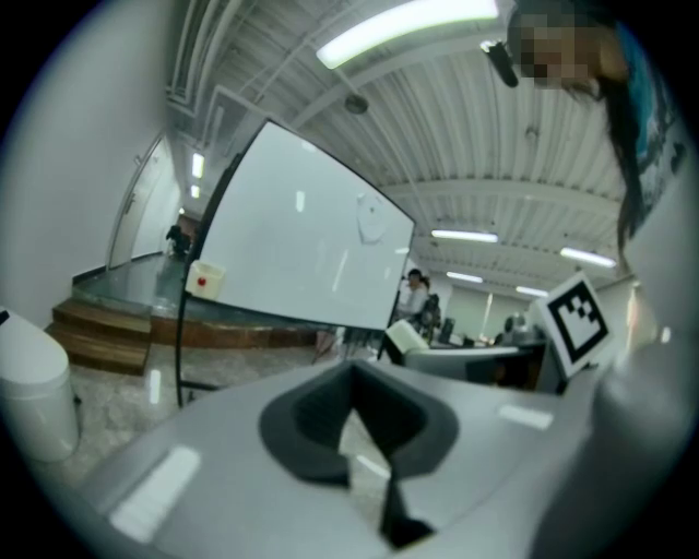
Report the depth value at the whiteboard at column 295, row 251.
That's 74.2 centimeters.

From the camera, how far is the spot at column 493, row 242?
The spot at column 493, row 242 sits about 288.1 centimeters away.

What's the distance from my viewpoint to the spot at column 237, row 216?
58.2 centimeters or so.

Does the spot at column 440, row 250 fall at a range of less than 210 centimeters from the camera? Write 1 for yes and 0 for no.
0

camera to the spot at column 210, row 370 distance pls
Somewhere near 110.1 centimeters.

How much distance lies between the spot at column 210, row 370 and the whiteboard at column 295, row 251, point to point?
They're about 143.1 centimeters apart.

